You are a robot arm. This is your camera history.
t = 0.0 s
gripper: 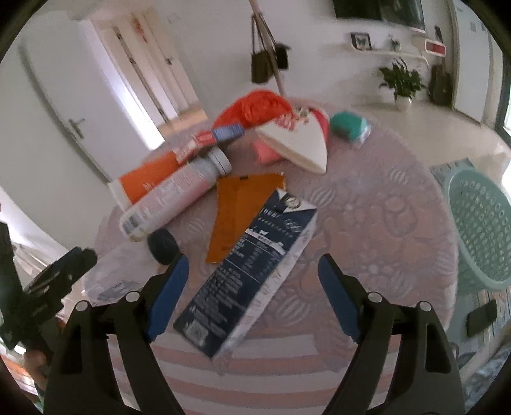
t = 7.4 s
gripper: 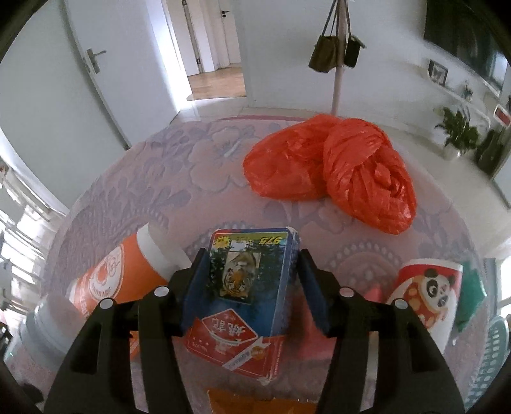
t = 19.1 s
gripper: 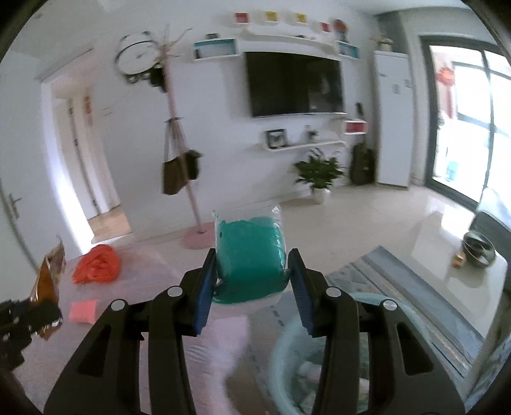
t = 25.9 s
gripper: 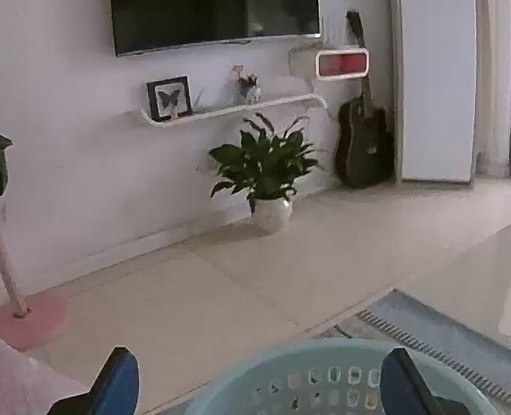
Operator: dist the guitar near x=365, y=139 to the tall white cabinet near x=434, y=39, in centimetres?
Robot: about 71.1 cm
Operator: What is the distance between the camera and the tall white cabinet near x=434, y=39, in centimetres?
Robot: about 225.6 cm
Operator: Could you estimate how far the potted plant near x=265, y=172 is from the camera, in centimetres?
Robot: about 199.6 cm
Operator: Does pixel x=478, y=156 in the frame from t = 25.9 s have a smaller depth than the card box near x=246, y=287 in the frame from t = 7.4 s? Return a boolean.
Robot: false
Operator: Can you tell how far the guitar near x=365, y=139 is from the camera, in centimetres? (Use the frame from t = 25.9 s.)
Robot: about 253.8 cm
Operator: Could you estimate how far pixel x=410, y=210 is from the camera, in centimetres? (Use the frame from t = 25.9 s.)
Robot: about 225.2 cm
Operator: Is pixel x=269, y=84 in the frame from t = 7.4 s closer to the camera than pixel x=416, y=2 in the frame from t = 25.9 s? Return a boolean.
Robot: true
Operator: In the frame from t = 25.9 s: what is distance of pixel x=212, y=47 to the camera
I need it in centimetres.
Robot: about 196.7 cm
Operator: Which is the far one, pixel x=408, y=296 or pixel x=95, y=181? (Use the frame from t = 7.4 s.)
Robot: pixel x=95, y=181
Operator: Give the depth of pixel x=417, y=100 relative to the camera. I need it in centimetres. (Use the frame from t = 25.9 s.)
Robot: about 240.8 cm
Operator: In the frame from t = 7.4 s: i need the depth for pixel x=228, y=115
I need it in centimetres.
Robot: about 158.3 cm
